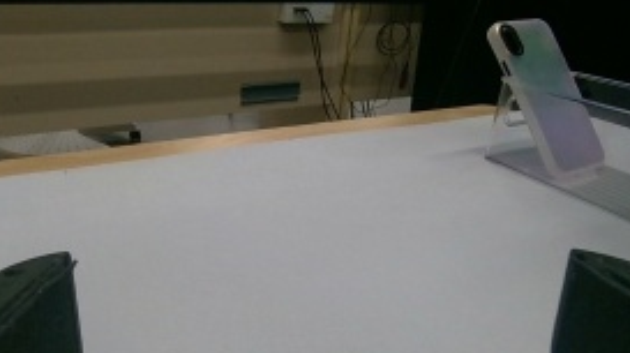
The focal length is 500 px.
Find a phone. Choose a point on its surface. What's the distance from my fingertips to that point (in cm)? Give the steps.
Where the fingertips would meet: pixel (303, 273), depth ≈ 11.4 cm
Phone: pixel (525, 44), depth ≈ 43.8 cm
Forward = object depth - fingertip depth = 43.8 - 11.4 = 32.4 cm
Right of the fingertips ≈ 22.3 cm
Down from the fingertips ≈ -18.0 cm
Straight-line distance = √(forward² + right² + down²) = √(32.4² + 22.3² + (-18.0)²) = 43.3 cm
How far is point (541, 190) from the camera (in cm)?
40.4
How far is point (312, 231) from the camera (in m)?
0.328
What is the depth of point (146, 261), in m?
0.289
